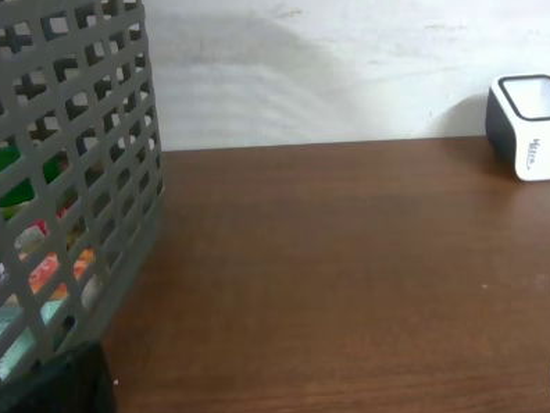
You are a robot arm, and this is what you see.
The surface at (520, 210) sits 17.0 in from the camera.
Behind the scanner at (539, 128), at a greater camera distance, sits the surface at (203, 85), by 6.4 in.
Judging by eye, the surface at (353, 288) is 14.3 in from the camera.
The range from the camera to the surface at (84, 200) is 12.1 in.
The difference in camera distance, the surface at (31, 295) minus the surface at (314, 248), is -6.2 in.
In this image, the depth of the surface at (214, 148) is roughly 25.4 in.
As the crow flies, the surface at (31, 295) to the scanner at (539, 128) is 18.5 in.
